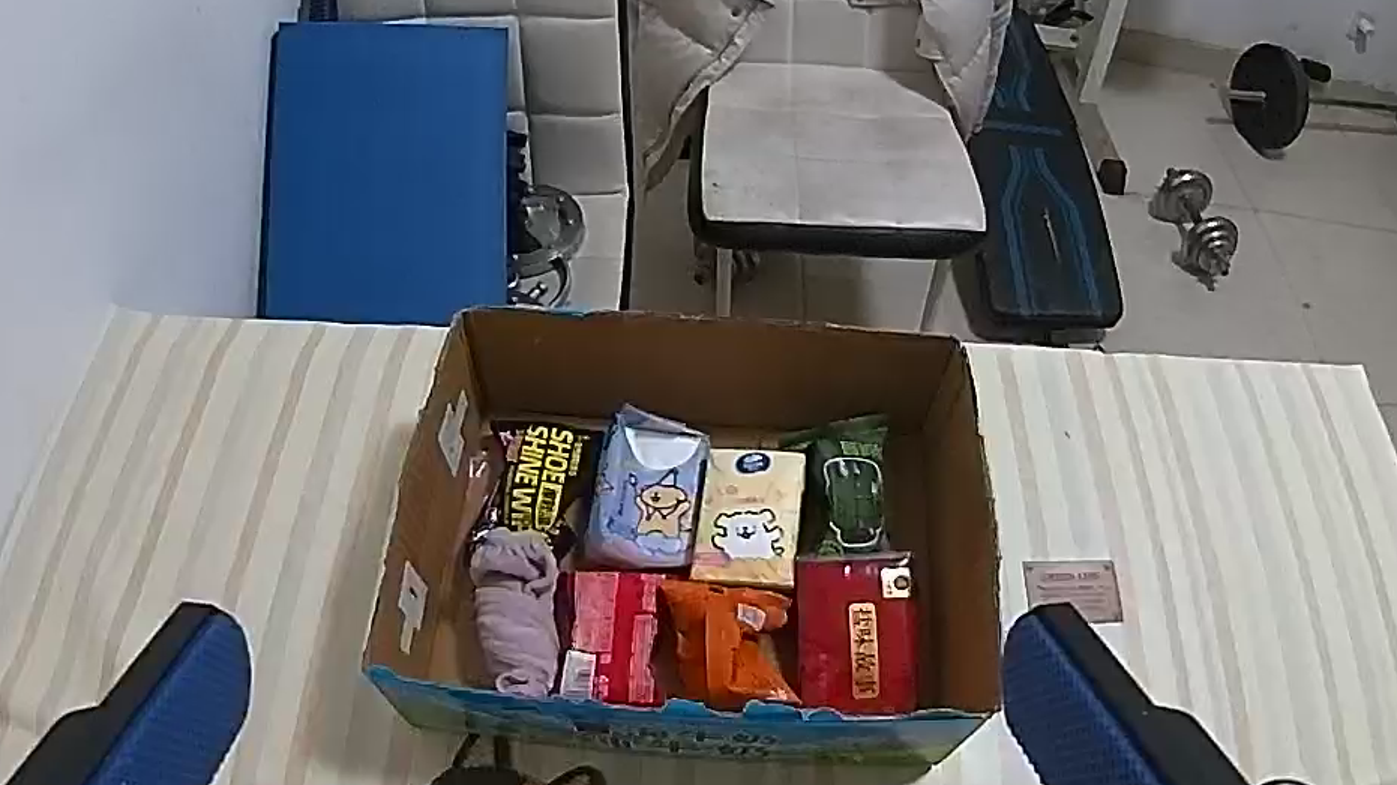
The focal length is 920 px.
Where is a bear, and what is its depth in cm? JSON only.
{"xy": [751, 517], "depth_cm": 54.4}
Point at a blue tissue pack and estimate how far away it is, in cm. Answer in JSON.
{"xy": [645, 514], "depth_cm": 56.7}
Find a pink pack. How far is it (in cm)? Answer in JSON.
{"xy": [611, 637], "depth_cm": 51.0}
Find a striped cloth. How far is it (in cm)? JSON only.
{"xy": [1216, 521], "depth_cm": 57.5}
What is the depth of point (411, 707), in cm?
47.3
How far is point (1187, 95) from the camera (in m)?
2.090
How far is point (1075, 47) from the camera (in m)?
1.994
